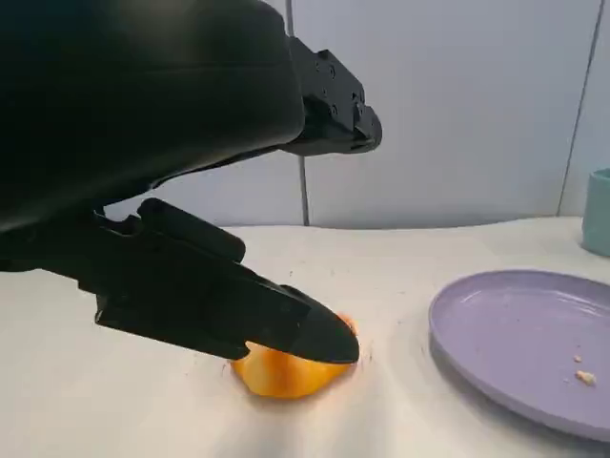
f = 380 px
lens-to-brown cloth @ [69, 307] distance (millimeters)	Brown cloth not visible.
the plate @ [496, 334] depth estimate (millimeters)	328
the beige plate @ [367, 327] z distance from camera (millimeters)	No beige plate in view.
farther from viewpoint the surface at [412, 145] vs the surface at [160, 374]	surface at [412, 145]
